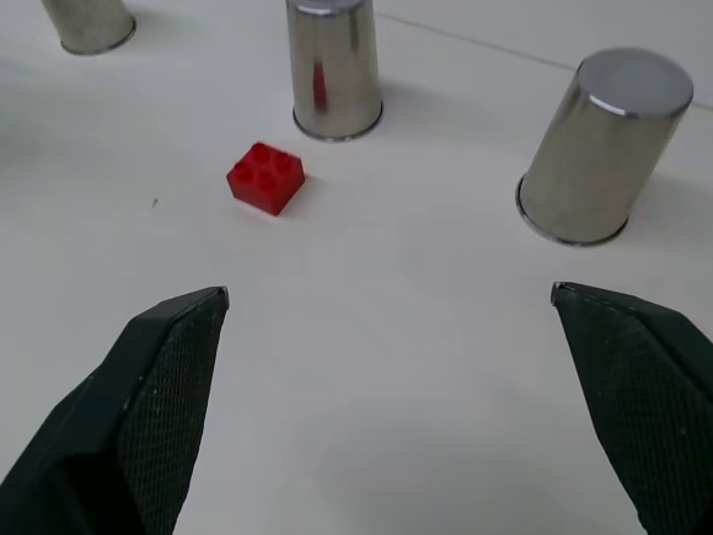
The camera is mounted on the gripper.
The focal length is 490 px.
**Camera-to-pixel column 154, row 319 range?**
The distance from the camera to pixel column 154, row 319 is 77 mm.

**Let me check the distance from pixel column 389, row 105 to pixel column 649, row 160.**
Pixel column 649, row 160 lies at a distance from pixel column 389, row 105 of about 154 mm.

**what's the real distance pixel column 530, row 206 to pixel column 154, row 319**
Taking depth into account, pixel column 530, row 206 and pixel column 154, row 319 are 225 mm apart.

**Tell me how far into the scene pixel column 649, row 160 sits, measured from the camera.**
In camera coordinates, pixel column 649, row 160 has a depth of 218 mm.

